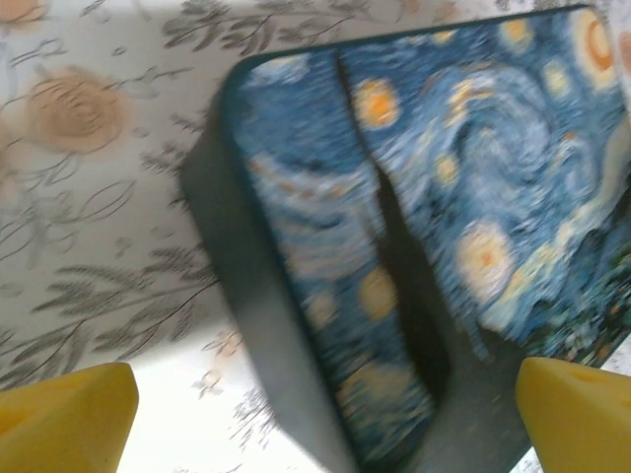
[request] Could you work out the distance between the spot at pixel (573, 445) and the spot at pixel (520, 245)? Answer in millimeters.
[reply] approximately 60 mm
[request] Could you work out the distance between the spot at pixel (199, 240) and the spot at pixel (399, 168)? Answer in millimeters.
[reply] approximately 84 mm
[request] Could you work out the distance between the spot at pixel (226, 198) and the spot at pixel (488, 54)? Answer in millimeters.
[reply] approximately 91 mm
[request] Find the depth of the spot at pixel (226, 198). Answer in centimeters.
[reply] approximately 9.6 cm
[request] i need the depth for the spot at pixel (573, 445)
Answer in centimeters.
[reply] approximately 7.5 cm
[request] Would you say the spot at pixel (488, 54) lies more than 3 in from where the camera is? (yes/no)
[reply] yes
